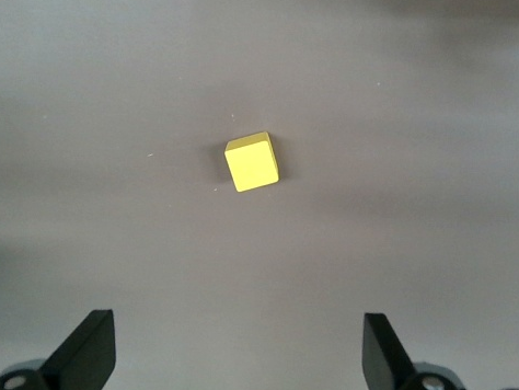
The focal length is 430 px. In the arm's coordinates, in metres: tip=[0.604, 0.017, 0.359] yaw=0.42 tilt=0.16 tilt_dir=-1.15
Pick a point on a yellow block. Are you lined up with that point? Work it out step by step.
Yellow block: pixel (250, 156)
Where the gripper would land: (258, 145)
Gap right in the image ≈ -0.008 m
Gap up in the image ≈ -0.012 m
Image right, in the arm's axes = (cos(yaw), sin(yaw)) = (cos(0.42), sin(0.42)) = (0.913, 0.408)
Image up, in the arm's axes = (-sin(yaw), cos(yaw)) = (-0.408, 0.913)
Move = gap right × image right + gap up × image up = -0.008 × (0.913, 0.408) + (-0.012) × (-0.408, 0.913) = (-0.002, -0.014) m
Goal = tip + move = (0.604, 0.017) + (-0.002, -0.014) = (0.602, 0.003) m
Distance to move = √((-0.002)² + (-0.014)²) = 0.014 m
Lined up (within 0.02 m)? 0.014 < 0.02, so yes
